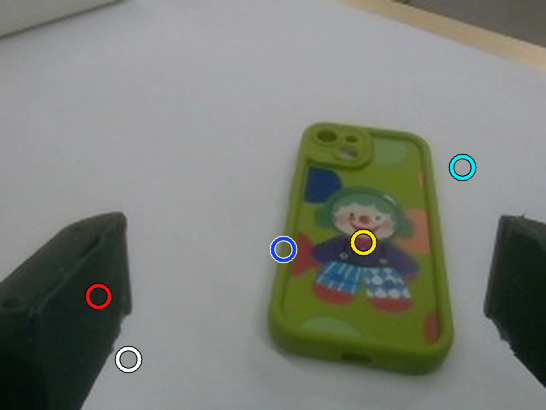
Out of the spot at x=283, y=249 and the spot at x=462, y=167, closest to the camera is the spot at x=283, y=249.
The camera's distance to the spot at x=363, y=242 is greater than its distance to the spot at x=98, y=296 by 5in.
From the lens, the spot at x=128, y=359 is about 7in away.
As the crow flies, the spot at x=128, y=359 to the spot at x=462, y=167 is 8in.
